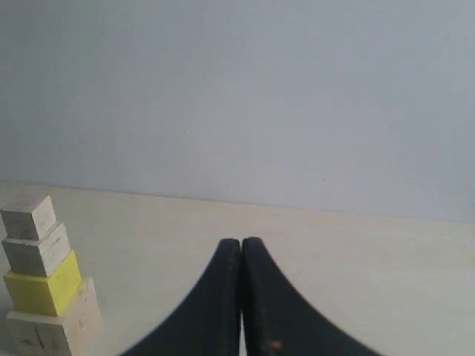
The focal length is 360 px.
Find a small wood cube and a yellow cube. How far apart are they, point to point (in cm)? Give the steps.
Small wood cube: at (28, 216), depth ≈ 42.3 cm
Yellow cube: at (43, 296), depth ≈ 45.8 cm
Gap in the image plane ≈ 10.3 cm
Depth gap = 45.8 - 42.3 = 3.5 cm
Straight-line distance = √(gap in the image plane² + depth gap²) = √(10.3² + 3.5²) = 10.9 cm
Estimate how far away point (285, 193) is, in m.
0.813
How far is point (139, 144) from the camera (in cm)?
81.1
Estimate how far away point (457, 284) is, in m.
0.635
